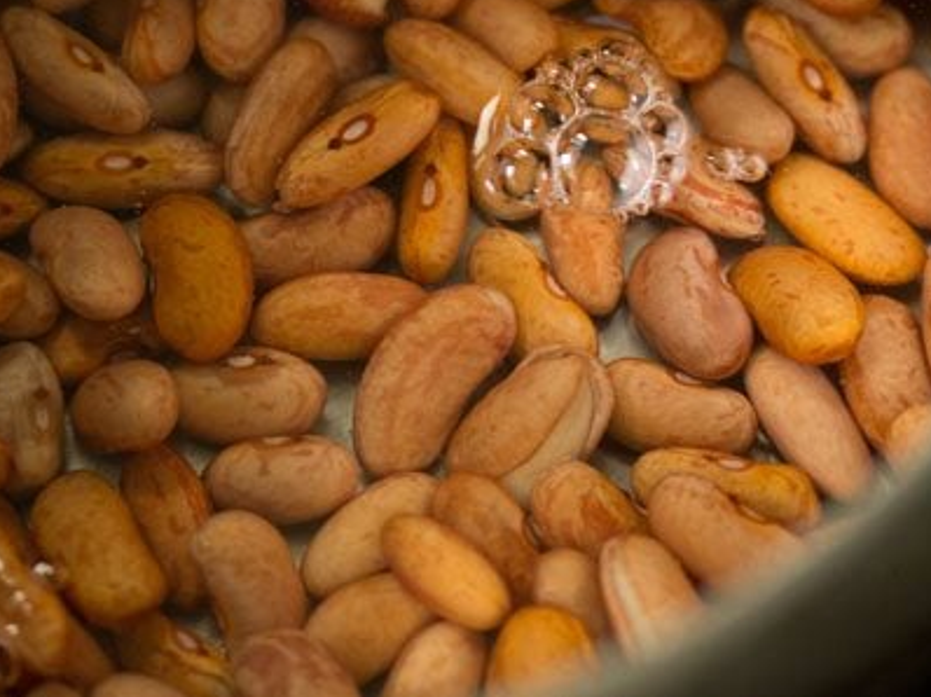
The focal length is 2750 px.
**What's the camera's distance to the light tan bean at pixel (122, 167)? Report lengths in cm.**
around 21.7 cm

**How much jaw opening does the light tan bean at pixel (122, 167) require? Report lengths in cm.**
around 0.6 cm

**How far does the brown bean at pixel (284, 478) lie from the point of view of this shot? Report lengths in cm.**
around 20.4 cm

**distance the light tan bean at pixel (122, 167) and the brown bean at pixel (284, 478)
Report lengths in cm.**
around 2.9 cm

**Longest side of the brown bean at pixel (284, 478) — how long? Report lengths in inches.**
around 0.5 in

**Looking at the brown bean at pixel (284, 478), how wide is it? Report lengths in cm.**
around 0.6 cm

